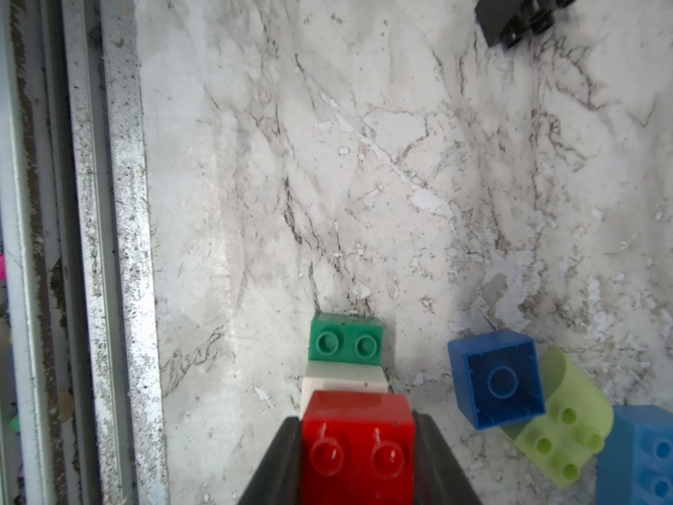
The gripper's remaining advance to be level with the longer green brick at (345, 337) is 3.9 centimeters.
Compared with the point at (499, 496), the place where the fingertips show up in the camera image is higher.
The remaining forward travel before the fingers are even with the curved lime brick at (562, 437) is 2.6 centimeters.
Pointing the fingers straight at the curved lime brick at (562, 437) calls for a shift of 9.4 centimeters right and 3.5 centimeters down.
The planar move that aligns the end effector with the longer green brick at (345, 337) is 0.2 centimeters left and 0.6 centimeters up.
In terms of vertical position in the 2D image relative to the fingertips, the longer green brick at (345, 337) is further up.
